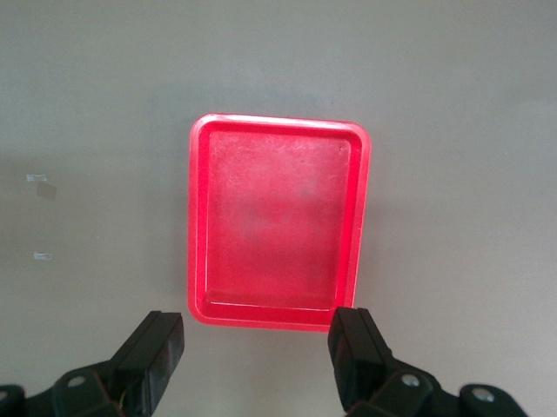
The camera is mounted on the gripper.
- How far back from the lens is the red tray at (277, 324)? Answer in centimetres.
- It's 54.2 cm away.
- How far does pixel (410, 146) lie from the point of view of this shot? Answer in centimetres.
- 51.5 cm from the camera.
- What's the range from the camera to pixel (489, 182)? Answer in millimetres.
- It's roughly 523 mm from the lens.
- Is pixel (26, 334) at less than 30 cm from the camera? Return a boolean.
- False
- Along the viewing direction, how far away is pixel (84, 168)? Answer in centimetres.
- That's 53.0 cm.
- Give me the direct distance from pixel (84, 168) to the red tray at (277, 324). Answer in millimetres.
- Around 394 mm.
